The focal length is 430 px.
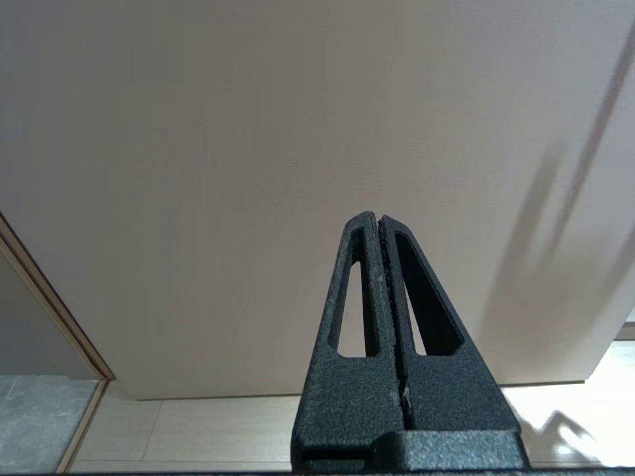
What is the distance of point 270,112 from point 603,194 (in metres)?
0.45

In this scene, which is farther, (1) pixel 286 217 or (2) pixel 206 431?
(2) pixel 206 431

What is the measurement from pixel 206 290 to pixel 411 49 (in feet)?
1.48

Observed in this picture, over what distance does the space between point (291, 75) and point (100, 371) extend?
73.2 centimetres

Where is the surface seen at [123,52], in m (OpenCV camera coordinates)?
(-0.198, -0.190, 0.453)

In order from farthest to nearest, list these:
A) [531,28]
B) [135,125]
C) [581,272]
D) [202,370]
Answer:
1. [202,370]
2. [581,272]
3. [135,125]
4. [531,28]

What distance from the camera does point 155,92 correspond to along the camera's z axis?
47.9cm

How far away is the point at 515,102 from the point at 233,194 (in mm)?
355

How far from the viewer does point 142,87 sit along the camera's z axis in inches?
18.75

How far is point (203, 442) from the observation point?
32.27 inches

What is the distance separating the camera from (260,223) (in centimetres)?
59.2

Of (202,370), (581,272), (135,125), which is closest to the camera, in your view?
(135,125)

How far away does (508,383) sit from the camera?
0.84 m

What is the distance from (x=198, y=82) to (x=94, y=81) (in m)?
0.11

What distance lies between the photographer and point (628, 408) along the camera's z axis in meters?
0.80

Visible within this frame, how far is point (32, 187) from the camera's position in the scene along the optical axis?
0.56 metres

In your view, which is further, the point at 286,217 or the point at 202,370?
the point at 202,370

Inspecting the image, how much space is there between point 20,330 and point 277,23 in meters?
0.76

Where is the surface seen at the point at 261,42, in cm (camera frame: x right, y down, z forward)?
(-5.6, -19.8, 44.3)

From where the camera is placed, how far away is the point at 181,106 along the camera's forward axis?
48.9cm

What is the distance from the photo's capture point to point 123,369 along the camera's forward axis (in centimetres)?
82.0

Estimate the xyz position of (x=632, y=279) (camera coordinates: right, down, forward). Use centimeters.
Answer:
(50.2, 6.6, 65.5)

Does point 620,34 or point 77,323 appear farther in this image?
point 77,323
